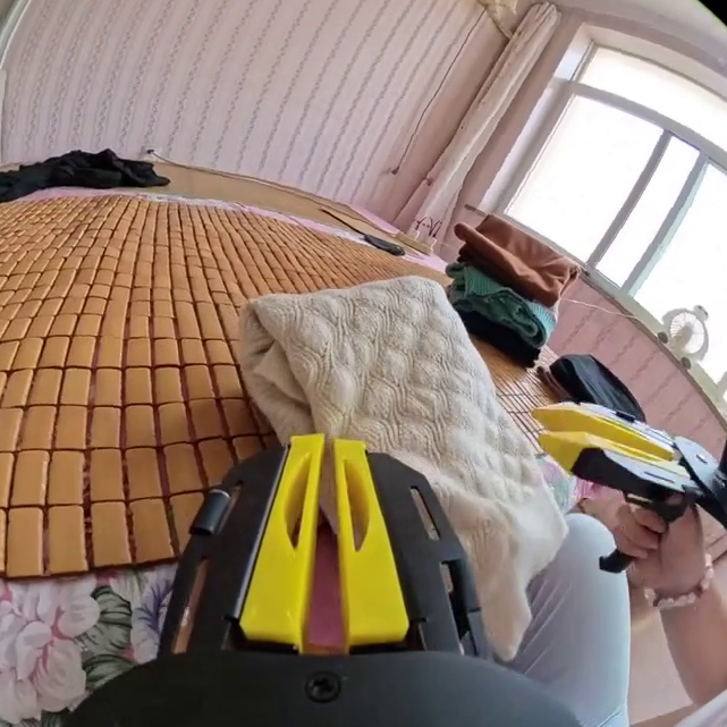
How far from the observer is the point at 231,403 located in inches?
10.64

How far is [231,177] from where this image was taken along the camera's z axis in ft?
5.187

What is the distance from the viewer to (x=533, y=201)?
2251 mm

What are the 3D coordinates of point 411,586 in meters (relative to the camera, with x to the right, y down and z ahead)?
(0.012, 0.050, 0.061)

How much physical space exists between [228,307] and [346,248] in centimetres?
69.2

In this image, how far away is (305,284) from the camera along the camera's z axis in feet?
2.004

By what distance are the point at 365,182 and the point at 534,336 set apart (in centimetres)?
212.3

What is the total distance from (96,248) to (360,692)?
2.021 feet

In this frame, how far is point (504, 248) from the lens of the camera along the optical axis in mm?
892

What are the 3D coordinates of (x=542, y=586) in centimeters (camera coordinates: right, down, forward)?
(27.7, 30.8, 35.0)

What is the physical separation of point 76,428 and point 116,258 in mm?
358

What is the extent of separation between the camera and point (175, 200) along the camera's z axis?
825 mm

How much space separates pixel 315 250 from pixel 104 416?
0.726m

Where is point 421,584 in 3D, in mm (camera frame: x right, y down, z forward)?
(15, 50, 61)

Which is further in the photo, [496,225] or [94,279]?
[496,225]

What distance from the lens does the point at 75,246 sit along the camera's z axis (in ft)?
1.258

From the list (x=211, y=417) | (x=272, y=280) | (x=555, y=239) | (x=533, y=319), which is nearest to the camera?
(x=211, y=417)

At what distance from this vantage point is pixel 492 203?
2402 mm

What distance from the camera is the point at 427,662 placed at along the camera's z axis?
0.039 m

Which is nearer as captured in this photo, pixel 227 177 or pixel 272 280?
pixel 272 280

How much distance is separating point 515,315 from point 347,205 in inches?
74.53

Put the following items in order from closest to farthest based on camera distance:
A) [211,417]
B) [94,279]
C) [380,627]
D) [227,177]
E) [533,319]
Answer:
[380,627] → [211,417] → [94,279] → [533,319] → [227,177]

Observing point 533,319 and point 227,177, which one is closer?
point 533,319
